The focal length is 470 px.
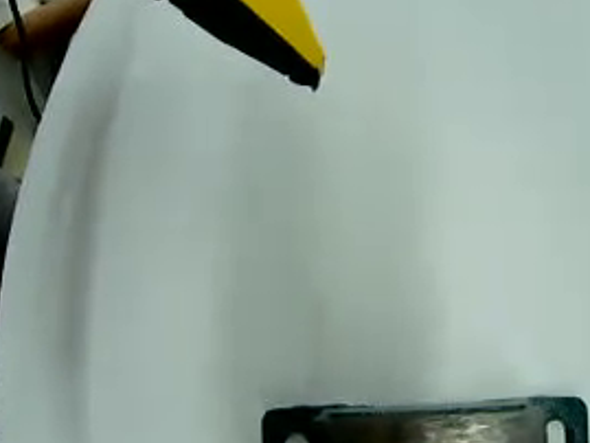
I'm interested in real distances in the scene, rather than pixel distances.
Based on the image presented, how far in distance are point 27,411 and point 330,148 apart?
0.731 feet

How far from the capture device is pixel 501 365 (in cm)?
17.5

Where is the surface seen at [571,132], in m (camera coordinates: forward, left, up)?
(0.206, -0.138, 0.050)

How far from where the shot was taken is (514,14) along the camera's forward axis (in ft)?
0.792

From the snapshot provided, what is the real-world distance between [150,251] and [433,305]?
143 mm

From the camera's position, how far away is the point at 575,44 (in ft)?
0.739

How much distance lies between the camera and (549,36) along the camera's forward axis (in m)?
0.231

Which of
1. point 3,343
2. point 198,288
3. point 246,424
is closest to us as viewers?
point 246,424

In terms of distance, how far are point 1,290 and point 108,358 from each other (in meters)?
0.104

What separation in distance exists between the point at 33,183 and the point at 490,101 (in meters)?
0.281

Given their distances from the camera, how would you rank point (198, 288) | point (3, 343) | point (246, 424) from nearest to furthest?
1. point (246, 424)
2. point (198, 288)
3. point (3, 343)

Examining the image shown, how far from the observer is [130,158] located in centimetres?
26.0

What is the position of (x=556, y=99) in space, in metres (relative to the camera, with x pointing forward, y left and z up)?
(0.214, -0.134, 0.070)

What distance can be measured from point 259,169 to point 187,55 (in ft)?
0.348

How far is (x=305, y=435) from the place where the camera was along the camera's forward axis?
0.586 feet

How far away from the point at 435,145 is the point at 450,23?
0.088 m

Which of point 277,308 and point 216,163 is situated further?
point 216,163

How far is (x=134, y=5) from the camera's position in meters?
0.320

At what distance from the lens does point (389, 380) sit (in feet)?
0.602

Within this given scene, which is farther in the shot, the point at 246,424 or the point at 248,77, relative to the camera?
the point at 248,77

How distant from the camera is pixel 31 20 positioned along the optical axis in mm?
585

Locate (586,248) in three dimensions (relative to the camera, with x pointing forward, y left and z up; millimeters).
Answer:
(183, -132, -10)

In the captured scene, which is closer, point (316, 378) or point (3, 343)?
point (316, 378)
